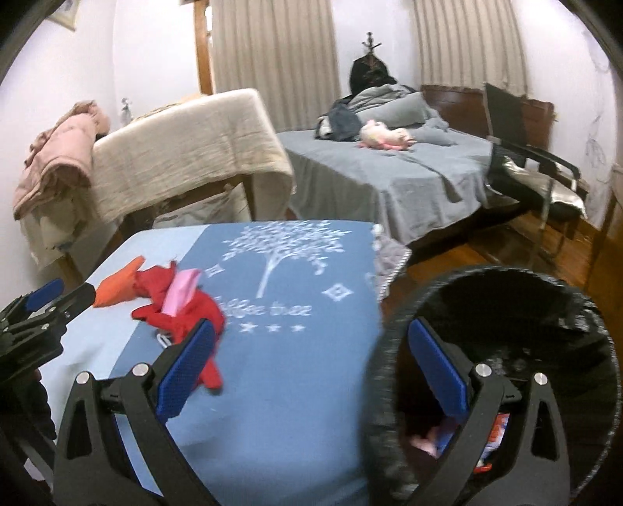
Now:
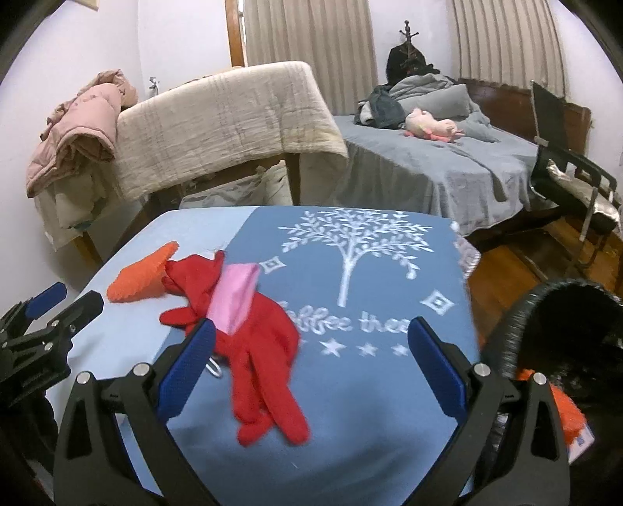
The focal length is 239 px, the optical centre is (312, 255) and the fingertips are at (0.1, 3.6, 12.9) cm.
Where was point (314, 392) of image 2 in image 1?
[231, 358]
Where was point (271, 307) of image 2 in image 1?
[205, 299]
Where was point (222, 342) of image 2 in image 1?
[168, 322]
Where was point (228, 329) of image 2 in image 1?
[175, 315]
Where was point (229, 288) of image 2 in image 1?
[177, 286]
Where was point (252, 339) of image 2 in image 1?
[188, 319]
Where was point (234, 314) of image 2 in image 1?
[179, 304]
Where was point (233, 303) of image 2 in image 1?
[178, 296]
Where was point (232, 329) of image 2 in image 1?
[177, 314]
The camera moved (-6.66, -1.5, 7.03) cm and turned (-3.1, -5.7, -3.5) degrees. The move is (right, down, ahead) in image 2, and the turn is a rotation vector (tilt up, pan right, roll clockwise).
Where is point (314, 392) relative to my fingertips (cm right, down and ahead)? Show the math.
Match in image 1: (231, 358)
Lens distortion: too large to triangulate
Depth by eye ≈ 15.9 cm
Right of the camera ≈ 0.1 cm
Down from the camera ≈ 10.3 cm
Offset = (right, down, depth) − fingertips = (0.1, 10.3, 15.9) − (0.1, 3.6, 12.9) = (0.0, 6.7, 3.0) cm
Would the fingertips close on that exact spot? no
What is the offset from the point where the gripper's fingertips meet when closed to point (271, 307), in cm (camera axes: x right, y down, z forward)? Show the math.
Match in image 1: (205, 299)
Lens distortion: too large to triangulate
Depth by eye ≈ 19.9 cm
Right of the camera ≈ -3.5 cm
Down from the camera ≈ 4.5 cm
Offset = (right, down, depth) − fingertips = (-3.5, 4.5, 19.9) − (0.1, 3.6, 12.9) = (-3.6, 0.9, 7.0) cm
Would the fingertips close on that exact spot? no
